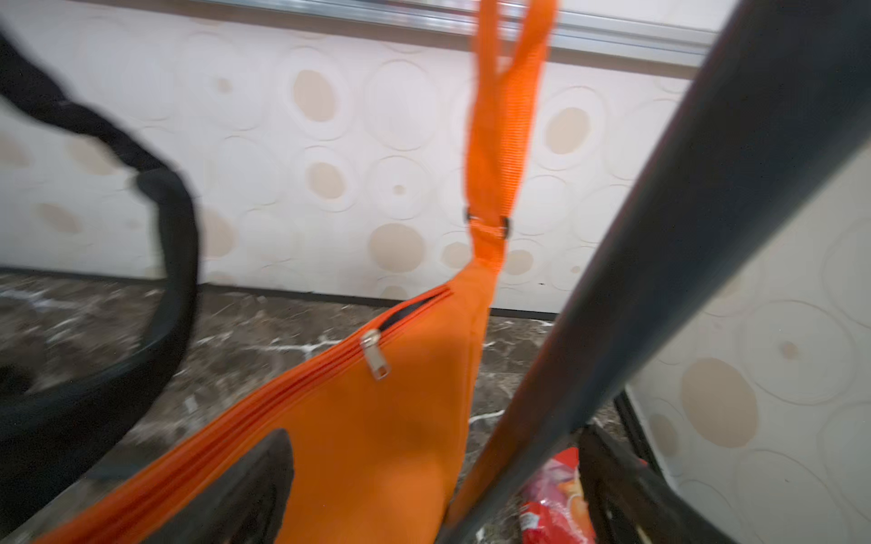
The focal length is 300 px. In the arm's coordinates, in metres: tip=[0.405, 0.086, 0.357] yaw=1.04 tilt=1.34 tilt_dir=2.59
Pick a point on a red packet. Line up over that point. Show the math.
Red packet: at (556, 499)
Going straight down, the gripper lands: below the image
Error right in the image ≈ 0.167 m
Error up in the image ≈ 0.070 m
Image right, in the arm's axes = (cos(yaw), sin(yaw)) = (cos(1.04), sin(1.04)) = (0.506, 0.862)
Image up, in the arm's axes = (-sin(yaw), cos(yaw)) = (-0.862, 0.506)
Move = error right · image right + error up · image up = 0.167 · (0.506, 0.862) + 0.070 · (-0.862, 0.506) = (0.024, 0.179) m
New position = tip + move = (0.405, 0.086) + (0.024, 0.179) = (0.429, 0.265) m
Length of the move = √(0.024² + 0.179²) = 0.181 m
Already lined up (within 0.02 m)? 0.181 ≥ 0.02, so no
